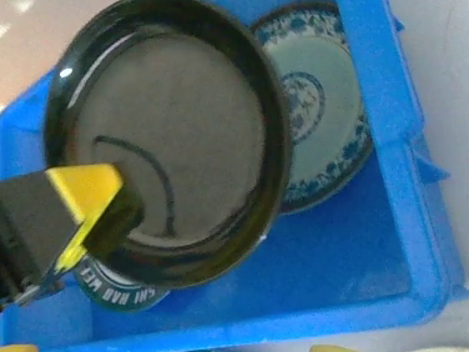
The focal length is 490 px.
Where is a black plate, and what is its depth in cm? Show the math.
Location: (165, 89)
Opposite edges: (106, 9), (235, 263)
Apparent size = √((235 - 106)² + (263 - 9)²) = 285 px
Real size ≈ 14.9 cm
Distance from the camera = focal length × real size / apparent size = 490 × 14.9 / 285 = 25.6 cm
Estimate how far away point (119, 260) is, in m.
0.276
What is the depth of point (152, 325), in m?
0.422
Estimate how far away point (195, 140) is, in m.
0.255
